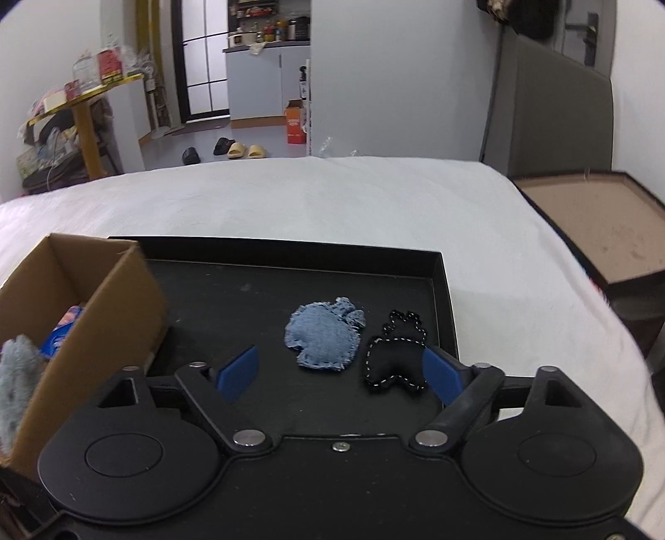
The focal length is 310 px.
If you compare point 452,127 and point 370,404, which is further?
point 452,127

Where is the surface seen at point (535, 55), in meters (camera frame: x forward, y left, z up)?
(0.483, -0.456, 0.517)

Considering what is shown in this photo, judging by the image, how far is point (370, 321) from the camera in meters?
0.27

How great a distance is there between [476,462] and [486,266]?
0.33m

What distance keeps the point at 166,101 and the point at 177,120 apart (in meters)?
0.26

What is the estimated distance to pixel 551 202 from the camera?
49.5 cm

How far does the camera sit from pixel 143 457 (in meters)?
0.04

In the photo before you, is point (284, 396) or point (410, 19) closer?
point (284, 396)

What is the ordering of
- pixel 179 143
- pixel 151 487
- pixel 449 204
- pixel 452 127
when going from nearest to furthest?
1. pixel 151 487
2. pixel 449 204
3. pixel 452 127
4. pixel 179 143

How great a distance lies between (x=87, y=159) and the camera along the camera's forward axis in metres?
0.88

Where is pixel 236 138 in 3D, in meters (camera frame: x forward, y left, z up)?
(2.202, 0.838, 1.083)

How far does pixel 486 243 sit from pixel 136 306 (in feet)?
1.30

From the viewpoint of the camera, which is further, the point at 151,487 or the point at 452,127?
the point at 452,127

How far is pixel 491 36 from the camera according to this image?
1052mm

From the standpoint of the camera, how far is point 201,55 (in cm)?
231.5

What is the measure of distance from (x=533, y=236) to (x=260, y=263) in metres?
0.37

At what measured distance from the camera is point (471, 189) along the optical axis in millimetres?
497

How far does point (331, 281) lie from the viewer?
31.0cm

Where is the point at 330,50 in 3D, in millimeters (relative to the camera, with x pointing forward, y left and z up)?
(1181, 51, 1054)

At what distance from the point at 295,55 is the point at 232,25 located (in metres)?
0.87

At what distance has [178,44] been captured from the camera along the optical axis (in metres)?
2.17

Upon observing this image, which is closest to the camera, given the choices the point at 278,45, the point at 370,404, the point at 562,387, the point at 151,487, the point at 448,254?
the point at 151,487

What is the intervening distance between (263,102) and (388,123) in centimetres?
149.4
